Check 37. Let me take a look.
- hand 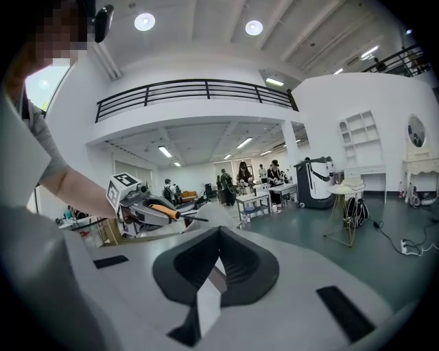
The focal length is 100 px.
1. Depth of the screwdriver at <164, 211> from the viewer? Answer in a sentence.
The picture puts the screwdriver at <164, 211> at a depth of 0.21 meters.
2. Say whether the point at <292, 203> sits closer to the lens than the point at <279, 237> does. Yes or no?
no
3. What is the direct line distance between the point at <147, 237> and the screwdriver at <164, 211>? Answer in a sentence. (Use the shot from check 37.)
The estimated distance from the screwdriver at <164, 211> to the point at <147, 237> is 3.27 meters.
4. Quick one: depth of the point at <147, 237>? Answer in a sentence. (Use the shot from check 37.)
The point at <147, 237> has a depth from the camera of 2.29 meters.
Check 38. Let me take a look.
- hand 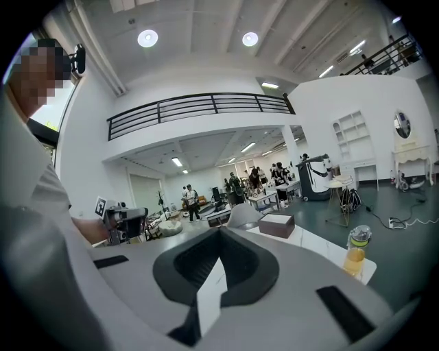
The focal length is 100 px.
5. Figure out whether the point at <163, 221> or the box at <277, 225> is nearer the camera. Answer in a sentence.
The nearer to the camera, of the box at <277, 225> and the point at <163, 221>, is the box at <277, 225>.
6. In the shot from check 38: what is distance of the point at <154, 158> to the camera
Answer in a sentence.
The point at <154, 158> has a depth from the camera of 3.47 meters.
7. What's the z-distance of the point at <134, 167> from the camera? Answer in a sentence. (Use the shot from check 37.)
The camera is separated from the point at <134, 167> by 3.86 meters.
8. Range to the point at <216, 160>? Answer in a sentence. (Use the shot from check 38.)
The camera is separated from the point at <216, 160> by 6.03 meters.
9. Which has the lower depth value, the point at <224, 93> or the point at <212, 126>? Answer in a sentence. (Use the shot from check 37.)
Of the point at <212, 126> and the point at <224, 93>, the one nearer the lens is the point at <224, 93>.
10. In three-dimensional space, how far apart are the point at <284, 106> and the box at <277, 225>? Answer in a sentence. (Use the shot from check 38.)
The estimated distance from the box at <277, 225> to the point at <284, 106> is 4.54 meters.
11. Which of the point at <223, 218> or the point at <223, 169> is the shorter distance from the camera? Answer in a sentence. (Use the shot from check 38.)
Looking at the point at <223, 218> and the point at <223, 169>, the camera sits closer to the point at <223, 218>.
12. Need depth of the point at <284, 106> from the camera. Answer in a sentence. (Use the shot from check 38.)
The point at <284, 106> appears at a camera distance of 3.19 meters.
